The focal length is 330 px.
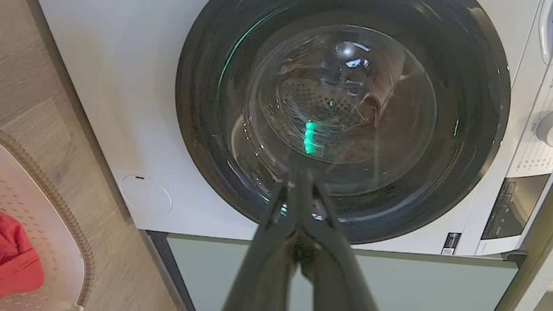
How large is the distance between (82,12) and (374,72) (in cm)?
44.1

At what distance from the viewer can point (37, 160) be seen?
1.865ft

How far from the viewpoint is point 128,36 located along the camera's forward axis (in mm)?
506

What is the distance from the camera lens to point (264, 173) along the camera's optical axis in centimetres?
58.5

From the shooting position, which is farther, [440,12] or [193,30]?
[193,30]

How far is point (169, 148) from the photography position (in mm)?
618

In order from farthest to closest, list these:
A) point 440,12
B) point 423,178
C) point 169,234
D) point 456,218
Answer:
point 169,234 > point 456,218 > point 423,178 > point 440,12

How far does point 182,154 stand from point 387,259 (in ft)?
1.56

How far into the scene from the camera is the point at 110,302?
769mm

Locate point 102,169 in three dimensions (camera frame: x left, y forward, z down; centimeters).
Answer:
(35.4, 71.0, 2.7)

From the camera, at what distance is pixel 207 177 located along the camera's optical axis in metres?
0.58

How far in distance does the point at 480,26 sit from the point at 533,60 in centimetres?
11.4

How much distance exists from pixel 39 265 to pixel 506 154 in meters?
0.70

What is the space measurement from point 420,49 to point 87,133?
0.61m

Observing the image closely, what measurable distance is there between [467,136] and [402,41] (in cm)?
17.4

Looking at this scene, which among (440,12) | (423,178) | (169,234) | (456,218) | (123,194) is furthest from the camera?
(169,234)

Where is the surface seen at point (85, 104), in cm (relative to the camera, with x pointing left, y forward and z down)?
(33.7, 60.9, -9.2)

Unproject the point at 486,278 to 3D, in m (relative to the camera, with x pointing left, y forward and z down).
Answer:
(-0.455, 0.687, 0.269)

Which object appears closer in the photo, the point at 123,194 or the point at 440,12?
the point at 440,12

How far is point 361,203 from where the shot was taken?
0.58 metres

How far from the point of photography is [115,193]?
754mm

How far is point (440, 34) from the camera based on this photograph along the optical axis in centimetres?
38.8

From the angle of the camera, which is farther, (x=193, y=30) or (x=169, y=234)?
(x=169, y=234)
